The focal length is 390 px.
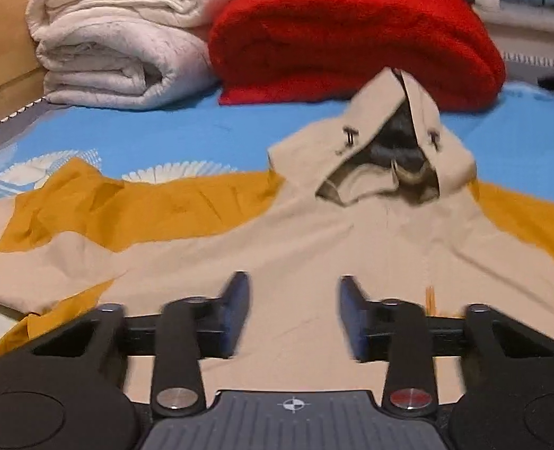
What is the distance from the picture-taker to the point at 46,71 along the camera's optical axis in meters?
1.018

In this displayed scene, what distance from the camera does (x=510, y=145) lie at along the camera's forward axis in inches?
22.12

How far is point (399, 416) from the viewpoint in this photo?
2.20 inches

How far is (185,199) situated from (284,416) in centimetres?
45.7

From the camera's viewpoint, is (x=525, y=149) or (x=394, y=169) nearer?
(x=394, y=169)

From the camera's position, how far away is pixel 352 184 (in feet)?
1.552

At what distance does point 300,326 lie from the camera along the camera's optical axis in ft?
1.075

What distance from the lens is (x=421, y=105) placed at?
53.0 cm

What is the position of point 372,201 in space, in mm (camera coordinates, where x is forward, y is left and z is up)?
(451, -110, 26)

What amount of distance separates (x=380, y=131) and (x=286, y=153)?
0.144 meters

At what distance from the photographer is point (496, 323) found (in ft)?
0.261

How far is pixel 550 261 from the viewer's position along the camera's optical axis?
1.093 ft

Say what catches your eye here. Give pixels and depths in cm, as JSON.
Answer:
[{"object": "red blanket", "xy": [352, 30], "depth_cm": 63.8}]

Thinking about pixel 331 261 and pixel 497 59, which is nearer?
pixel 331 261

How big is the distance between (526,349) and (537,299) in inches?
11.96

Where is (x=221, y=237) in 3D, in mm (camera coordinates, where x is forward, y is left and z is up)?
(423, 60, -13)

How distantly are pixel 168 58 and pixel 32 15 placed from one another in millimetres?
581

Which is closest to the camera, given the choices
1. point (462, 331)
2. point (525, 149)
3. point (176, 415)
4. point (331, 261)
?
point (176, 415)
